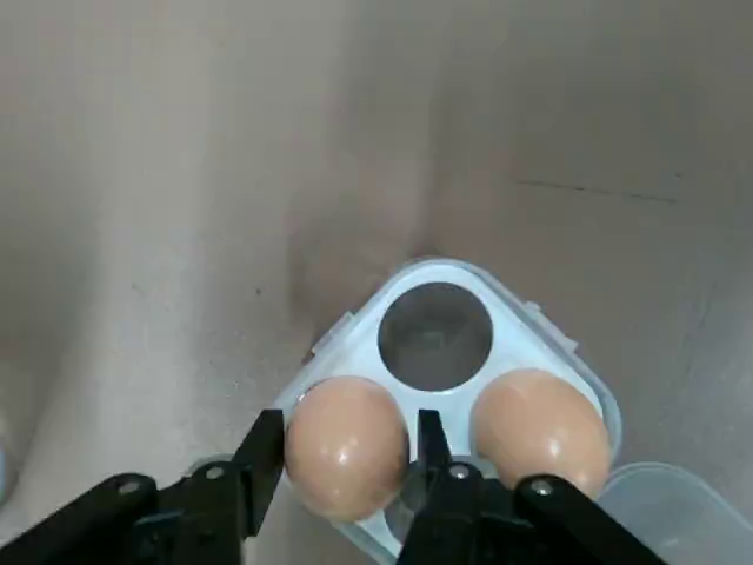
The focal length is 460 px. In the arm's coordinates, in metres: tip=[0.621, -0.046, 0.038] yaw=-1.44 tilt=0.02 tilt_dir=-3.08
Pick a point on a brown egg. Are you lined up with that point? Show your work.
Brown egg: pixel (345, 445)
Spot straight below the gripper: (354, 437)
Gap right in the picture ≈ 0.000 m
Gap up in the picture ≈ 0.010 m
Picture right, in the arm's axes = (cos(yaw), sin(yaw)) = (cos(-1.44), sin(-1.44)) = (0.130, -0.991)
Picture up, in the arm's axes = (-sin(yaw), cos(yaw)) = (0.991, 0.130)
Move = gap right · picture right + gap up · picture up = 0.000 · (0.130, -0.991) + 0.010 · (0.991, 0.130) = (0.010, 0.001) m
Goal = tip + move = (0.621, -0.046) + (0.010, 0.001) = (0.631, -0.045) m
Length of the move = √(0.010² + 0.001²) = 0.010 m
Lined up (within 0.02 m)? 0.010 < 0.02, so yes
